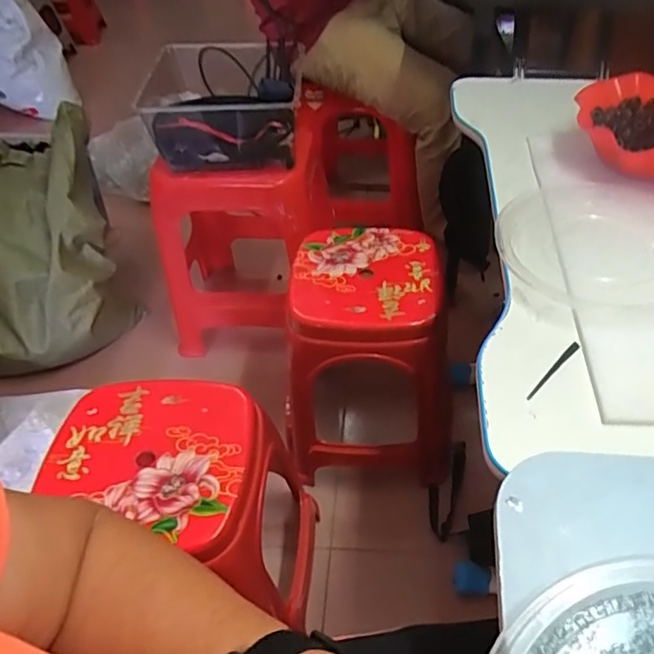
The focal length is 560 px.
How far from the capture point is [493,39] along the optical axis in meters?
0.974

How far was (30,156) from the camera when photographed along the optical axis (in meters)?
1.786

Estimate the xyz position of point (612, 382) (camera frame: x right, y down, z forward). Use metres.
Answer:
(0.269, 0.052, 0.498)

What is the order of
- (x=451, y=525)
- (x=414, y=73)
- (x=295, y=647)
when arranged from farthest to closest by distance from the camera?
(x=414, y=73) → (x=451, y=525) → (x=295, y=647)

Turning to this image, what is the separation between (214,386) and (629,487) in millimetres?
594

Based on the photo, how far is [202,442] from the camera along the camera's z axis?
2.496ft

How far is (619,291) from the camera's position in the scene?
1.856ft

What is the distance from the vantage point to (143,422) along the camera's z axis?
2.625ft

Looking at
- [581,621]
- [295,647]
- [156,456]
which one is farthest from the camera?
[156,456]

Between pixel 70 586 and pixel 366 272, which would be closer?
pixel 70 586

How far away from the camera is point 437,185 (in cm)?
139.2

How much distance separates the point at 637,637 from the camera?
29.0cm

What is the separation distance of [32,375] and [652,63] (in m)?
1.584

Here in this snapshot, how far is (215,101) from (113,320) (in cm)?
64.8

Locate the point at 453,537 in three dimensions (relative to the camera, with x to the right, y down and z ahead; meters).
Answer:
(0.248, 0.411, 1.049)

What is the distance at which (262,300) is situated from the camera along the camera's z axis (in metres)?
1.366

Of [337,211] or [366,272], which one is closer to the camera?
[366,272]

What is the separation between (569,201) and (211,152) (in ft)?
2.453

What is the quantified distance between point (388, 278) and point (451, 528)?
20.08 inches

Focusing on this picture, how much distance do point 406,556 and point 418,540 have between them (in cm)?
3.8

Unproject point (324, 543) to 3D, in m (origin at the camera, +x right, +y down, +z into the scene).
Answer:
(-0.002, 0.434, 1.101)

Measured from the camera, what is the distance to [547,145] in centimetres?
77.4

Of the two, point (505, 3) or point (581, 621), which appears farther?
point (505, 3)
